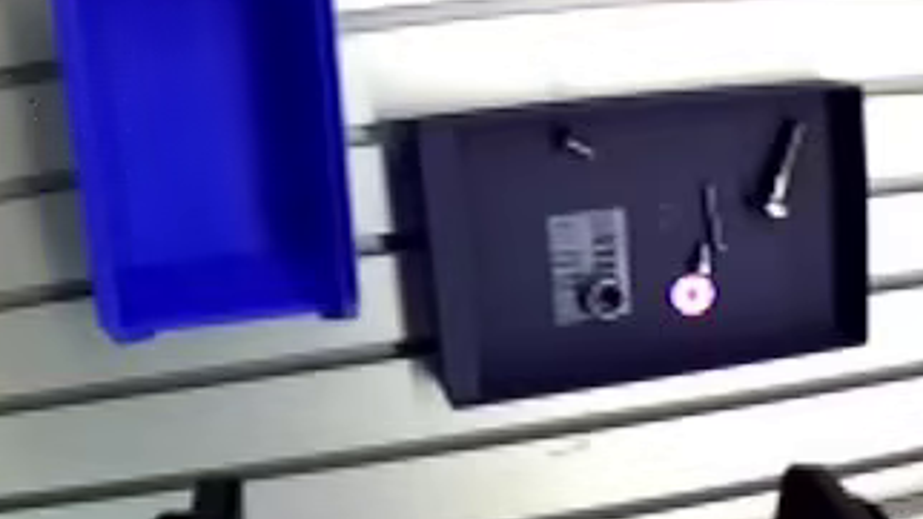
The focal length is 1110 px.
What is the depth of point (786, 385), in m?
0.52
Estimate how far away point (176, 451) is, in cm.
51.6
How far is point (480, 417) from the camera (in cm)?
51.7
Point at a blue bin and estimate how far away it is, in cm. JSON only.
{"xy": [199, 110], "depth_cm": 46.5}
